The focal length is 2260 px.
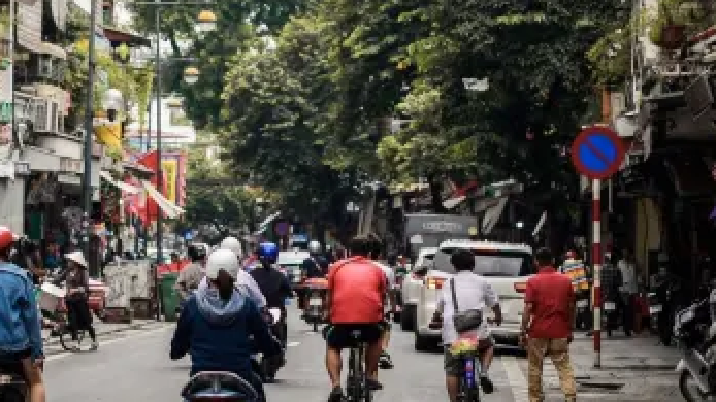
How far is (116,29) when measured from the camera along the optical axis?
7875cm

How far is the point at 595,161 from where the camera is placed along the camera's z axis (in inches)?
1117

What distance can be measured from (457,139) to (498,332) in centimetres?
1993

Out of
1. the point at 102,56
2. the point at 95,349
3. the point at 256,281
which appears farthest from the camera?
the point at 102,56

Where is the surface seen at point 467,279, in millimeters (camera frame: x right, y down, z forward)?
(1053, 756, 22014)

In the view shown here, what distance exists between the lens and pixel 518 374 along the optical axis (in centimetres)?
3276

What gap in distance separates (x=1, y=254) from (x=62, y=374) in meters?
14.1

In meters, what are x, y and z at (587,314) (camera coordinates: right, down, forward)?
(4.84, 2.40, 48.52)

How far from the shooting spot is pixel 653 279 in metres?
49.6

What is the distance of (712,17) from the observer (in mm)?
30570

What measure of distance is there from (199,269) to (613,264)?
1973 centimetres

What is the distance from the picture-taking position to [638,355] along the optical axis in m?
37.6

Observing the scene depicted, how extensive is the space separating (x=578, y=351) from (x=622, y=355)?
5.15 ft

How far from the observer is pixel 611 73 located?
132 feet

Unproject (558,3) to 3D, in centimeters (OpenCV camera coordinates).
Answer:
(495, -491, 5630)

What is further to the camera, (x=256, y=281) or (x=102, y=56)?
(x=102, y=56)

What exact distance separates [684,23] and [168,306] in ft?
84.9

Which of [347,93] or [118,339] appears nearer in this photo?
[118,339]

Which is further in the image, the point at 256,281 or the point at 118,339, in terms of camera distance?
the point at 118,339

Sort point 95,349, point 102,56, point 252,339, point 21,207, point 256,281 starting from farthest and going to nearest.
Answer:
point 102,56
point 21,207
point 95,349
point 256,281
point 252,339

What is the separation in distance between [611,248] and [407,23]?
12289 millimetres

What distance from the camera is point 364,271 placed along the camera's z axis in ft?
71.7

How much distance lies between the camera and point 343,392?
22.8 metres
